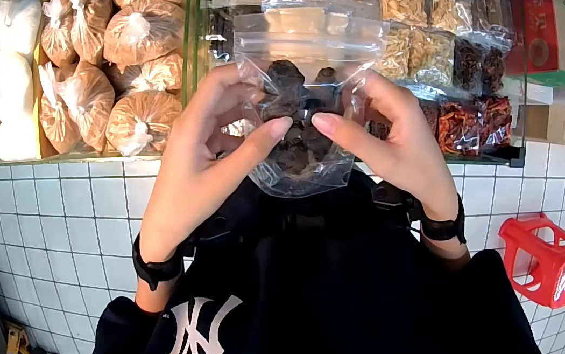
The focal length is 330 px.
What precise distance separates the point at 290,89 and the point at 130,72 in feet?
1.855

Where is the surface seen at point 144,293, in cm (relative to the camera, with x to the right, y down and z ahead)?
(-15.5, 12.7, 32.9)

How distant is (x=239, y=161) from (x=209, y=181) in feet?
0.081

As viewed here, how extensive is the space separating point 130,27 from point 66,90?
16.9 cm

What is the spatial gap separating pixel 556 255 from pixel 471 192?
557mm

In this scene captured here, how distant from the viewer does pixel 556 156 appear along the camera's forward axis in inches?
56.59

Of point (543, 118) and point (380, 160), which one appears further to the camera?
point (543, 118)

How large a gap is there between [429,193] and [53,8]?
2.317 feet

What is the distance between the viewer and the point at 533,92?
0.721 metres

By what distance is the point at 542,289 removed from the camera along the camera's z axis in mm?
1171

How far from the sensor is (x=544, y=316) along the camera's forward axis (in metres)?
1.662

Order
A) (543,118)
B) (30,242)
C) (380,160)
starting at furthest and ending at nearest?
(30,242)
(543,118)
(380,160)

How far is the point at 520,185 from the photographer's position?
1.476 m

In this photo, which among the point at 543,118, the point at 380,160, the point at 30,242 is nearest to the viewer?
the point at 380,160

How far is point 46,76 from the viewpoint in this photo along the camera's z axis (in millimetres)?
536

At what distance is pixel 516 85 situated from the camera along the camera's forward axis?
0.735m

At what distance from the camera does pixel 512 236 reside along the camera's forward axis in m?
1.390

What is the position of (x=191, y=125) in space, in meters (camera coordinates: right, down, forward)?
(-0.059, -0.033, 0.207)

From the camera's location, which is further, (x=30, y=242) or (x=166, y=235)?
(x=30, y=242)

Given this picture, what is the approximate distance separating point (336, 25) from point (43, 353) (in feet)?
8.088

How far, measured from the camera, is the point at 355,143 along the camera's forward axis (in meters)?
0.220

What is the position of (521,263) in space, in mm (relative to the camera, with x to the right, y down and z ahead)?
(1467, 523, 1599)
